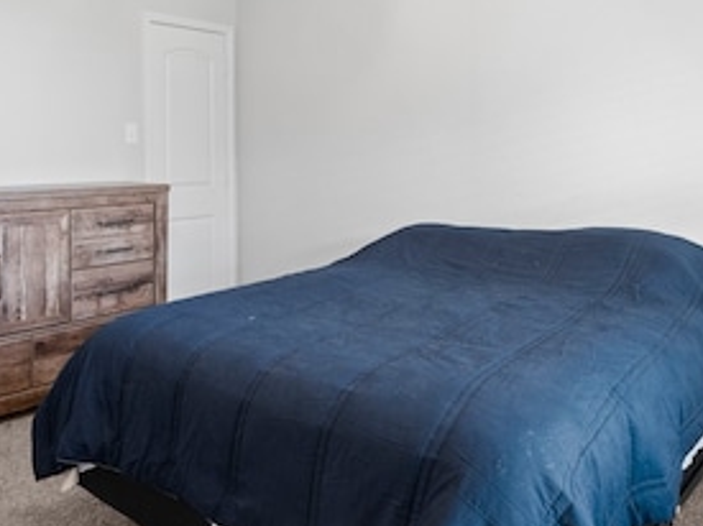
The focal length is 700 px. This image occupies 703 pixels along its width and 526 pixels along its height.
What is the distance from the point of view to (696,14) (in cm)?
281

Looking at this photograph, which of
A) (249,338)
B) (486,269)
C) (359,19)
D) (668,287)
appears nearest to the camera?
(249,338)

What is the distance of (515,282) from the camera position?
2723 mm

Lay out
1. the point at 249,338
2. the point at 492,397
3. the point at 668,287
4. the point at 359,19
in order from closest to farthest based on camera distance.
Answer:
the point at 492,397 → the point at 249,338 → the point at 668,287 → the point at 359,19

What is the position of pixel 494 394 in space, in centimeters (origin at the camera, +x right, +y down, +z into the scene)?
(29, 26, 156)

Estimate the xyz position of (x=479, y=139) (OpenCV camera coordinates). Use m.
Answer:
(0.63, -0.63, 3.47)

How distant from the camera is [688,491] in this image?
2.36 m

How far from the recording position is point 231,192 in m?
4.53

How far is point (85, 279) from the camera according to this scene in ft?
10.9

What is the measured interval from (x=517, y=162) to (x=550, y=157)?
0.16 meters

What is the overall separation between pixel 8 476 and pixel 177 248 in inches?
73.8

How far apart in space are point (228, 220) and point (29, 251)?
1626mm

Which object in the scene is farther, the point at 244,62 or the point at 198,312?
the point at 244,62

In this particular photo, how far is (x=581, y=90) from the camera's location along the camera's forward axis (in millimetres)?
3136

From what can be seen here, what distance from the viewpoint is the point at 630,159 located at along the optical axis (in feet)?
10.00

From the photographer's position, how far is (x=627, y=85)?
3011 mm

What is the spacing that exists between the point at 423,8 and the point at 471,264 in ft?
4.91

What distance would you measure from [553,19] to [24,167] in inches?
107

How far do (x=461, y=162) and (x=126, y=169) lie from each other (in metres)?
1.89

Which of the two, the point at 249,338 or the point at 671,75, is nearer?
the point at 249,338

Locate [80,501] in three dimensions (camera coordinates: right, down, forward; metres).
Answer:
(-0.94, 0.80, 2.50)

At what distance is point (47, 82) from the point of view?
3475mm

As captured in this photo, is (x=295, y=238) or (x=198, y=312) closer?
(x=198, y=312)
